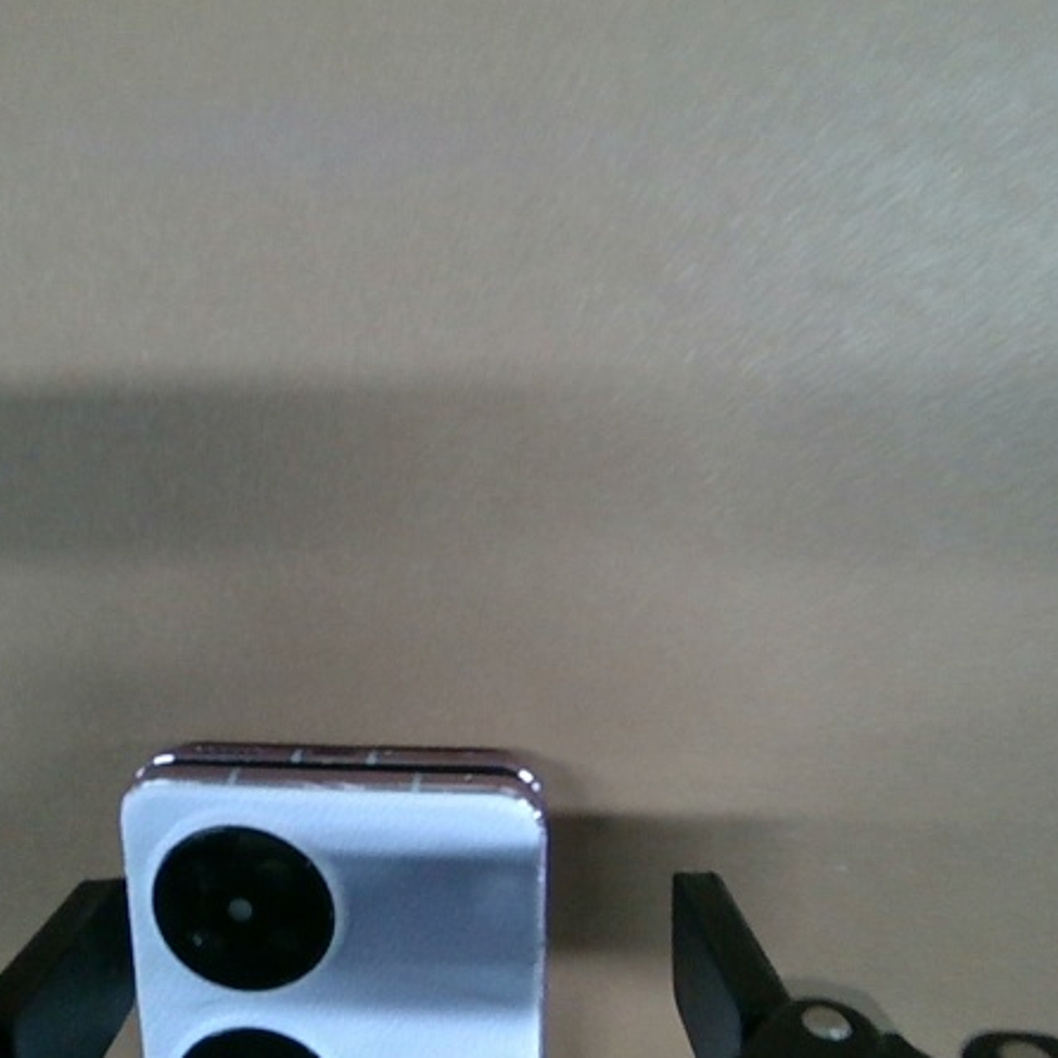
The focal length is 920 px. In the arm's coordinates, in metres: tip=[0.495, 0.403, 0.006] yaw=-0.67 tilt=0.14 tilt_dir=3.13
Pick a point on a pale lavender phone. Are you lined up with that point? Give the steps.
Pale lavender phone: pixel (342, 938)
Spot straight below the gripper: (403, 892)
Gap right in the picture ≈ -0.008 m
Gap up in the picture ≈ -0.001 m
Picture right, in the arm's axes = (cos(yaw), sin(yaw)) = (cos(-0.67), sin(-0.67)) = (0.784, -0.621)
Picture up, in the arm's axes = (-sin(yaw), cos(yaw)) = (0.621, 0.784)
Move = gap right * picture right + gap up * picture up = -0.008 * (0.784, -0.621) + (-0.001) * (0.621, 0.784) = (-0.007, 0.004) m
Goal = tip + move = (0.495, 0.403) + (-0.007, 0.004) = (0.488, 0.407) m
Length of the move = sqrt((-0.007)^2 + 0.004^2) = 0.008 m
Lined up (within 0.02 m)? 0.008 < 0.02, so yes
